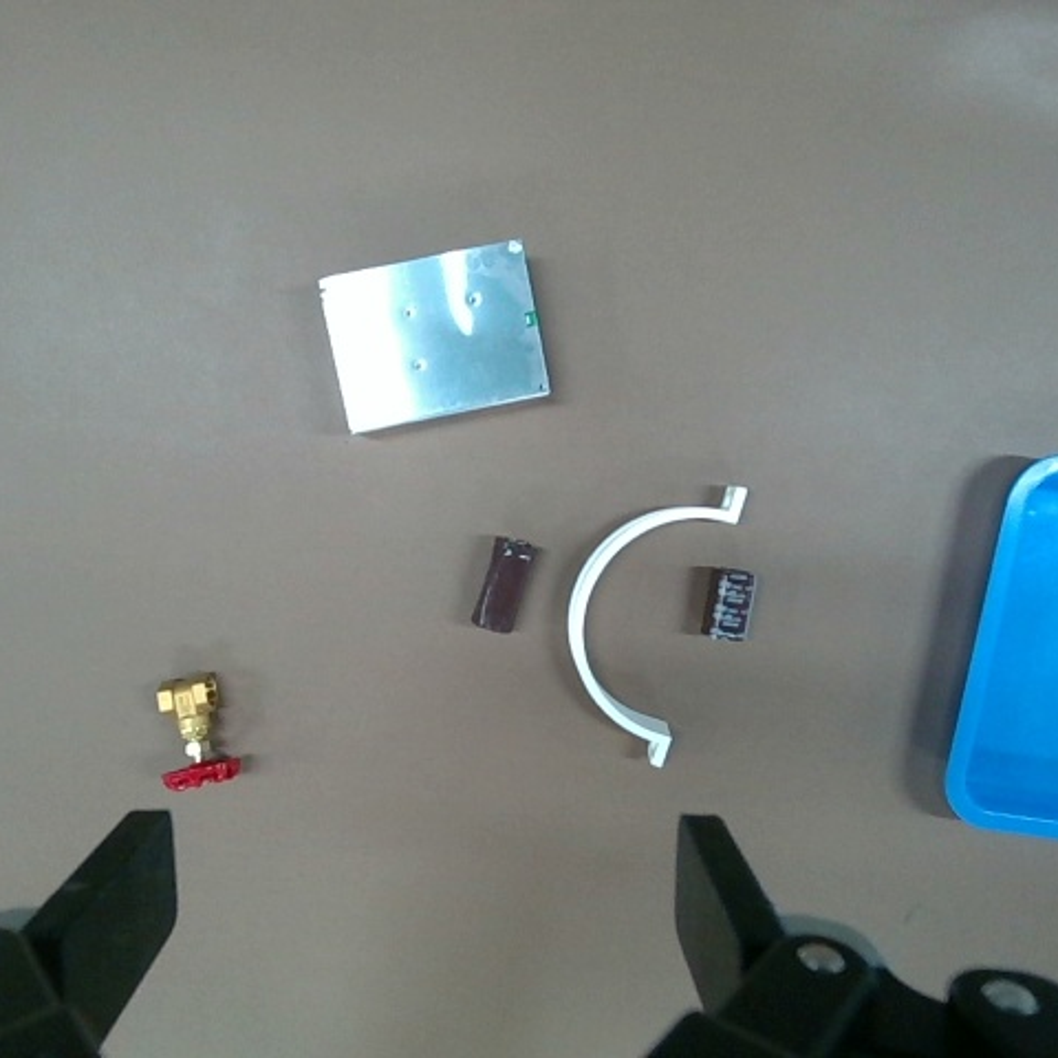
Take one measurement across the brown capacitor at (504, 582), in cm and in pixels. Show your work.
Real size ≈ 6.3 cm
Endpoints: (489, 631), (518, 541)
Size in pixels = sqrt((518 - 489)^2 + (631 - 541)^2) = 95 px
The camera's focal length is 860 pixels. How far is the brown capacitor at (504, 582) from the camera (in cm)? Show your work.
Depth = focal length * real size / size in pixels = 860 * 6.3 / 95 = 57.0 cm
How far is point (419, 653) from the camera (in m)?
0.601
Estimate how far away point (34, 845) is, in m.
0.611
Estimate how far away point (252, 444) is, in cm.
58.2
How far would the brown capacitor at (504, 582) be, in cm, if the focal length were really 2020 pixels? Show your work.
Depth = focal length * real size / size in pixels = 2020 * 6.3 / 95 = 134.0 cm
